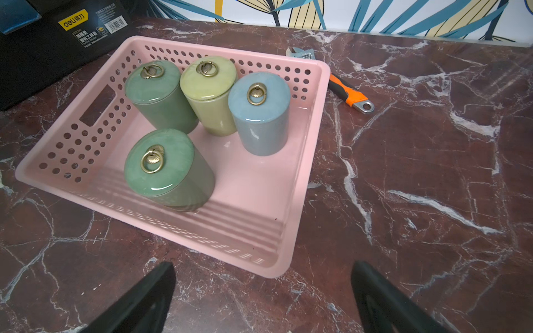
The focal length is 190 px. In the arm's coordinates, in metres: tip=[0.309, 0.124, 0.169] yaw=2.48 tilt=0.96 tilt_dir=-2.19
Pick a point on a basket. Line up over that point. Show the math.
Basket: pixel (303, 173)
Going straight down, the gripper lands at: (268, 271)
Offset right in the image ≈ 0.036 m
Offset up in the image ≈ 0.084 m
Image right, in the arm's axes = (cos(yaw), sin(yaw)) = (cos(2.48), sin(2.48)) = (-0.789, 0.614)
Image up, in the arm's axes = (-sin(yaw), cos(yaw)) = (-0.614, -0.789)
Move = offset right × image right + offset up × image up = 0.036 × (-0.789, 0.614) + 0.084 × (-0.614, -0.789) = (-0.080, -0.044) m
Goal = tip + move = (0.309, 0.124) + (-0.080, -0.044) = (0.229, 0.080) m
Length of the move = √((-0.080)² + (-0.044)²) = 0.091 m
Lined up already (within 0.02 m)? 0.091 ≥ 0.02, so no
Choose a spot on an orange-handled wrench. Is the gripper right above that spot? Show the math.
Orange-handled wrench: pixel (346, 89)
Going straight down, the gripper lands at: (268, 271)
Offset right in the image ≈ 0.135 m
Offset up in the image ≈ 0.261 m
Image right, in the arm's axes = (cos(yaw), sin(yaw)) = (cos(2.48), sin(2.48)) = (-0.789, 0.614)
Image up, in the arm's axes = (-sin(yaw), cos(yaw)) = (-0.614, -0.789)
Move = offset right × image right + offset up × image up = 0.135 × (-0.789, 0.614) + 0.261 × (-0.614, -0.789) = (-0.267, -0.123) m
Goal = tip + move = (0.309, 0.124) + (-0.267, -0.123) = (0.042, 0.001) m
Length of the move = √((-0.267)² + (-0.123)²) = 0.294 m
Lined up (within 0.02 m)? 0.294 ≥ 0.02, so no
